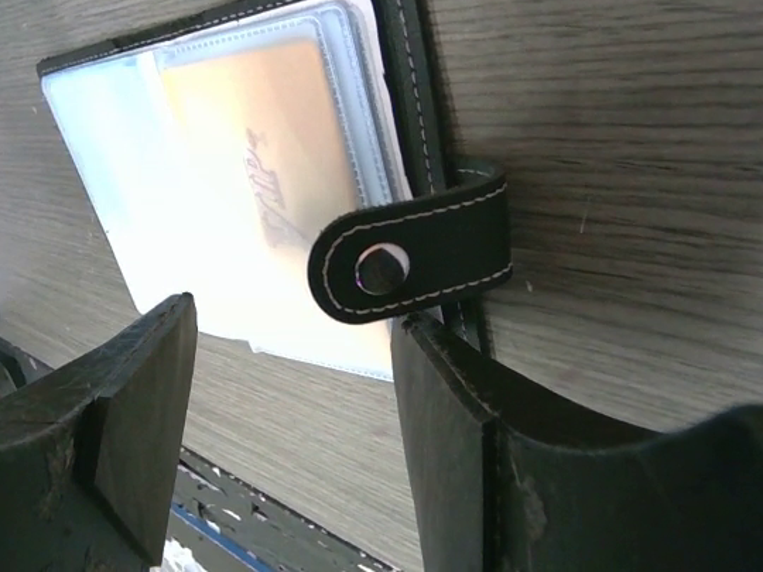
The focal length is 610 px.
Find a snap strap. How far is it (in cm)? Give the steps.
Pixel: (413, 254)
Opposite edges: (315, 299), (507, 210)
Span in the image = sqrt((507 - 315)**2 + (299 - 210)**2) = 212 px
True span ~ 3.8 cm
Distance = focal length * true span / span in the image = 610 * 3.8 / 212 = 10.9 cm
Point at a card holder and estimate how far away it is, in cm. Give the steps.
Pixel: (246, 116)
Opposite edges: (229, 4), (353, 371)
Span in the image = sqrt((353 - 229)**2 + (371 - 4)**2) = 387 px
True span ~ 10.2 cm
Distance = focal length * true span / span in the image = 610 * 10.2 / 387 = 16.1 cm
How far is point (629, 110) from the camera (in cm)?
10.1
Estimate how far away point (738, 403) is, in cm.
11.1
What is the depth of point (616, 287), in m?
0.117
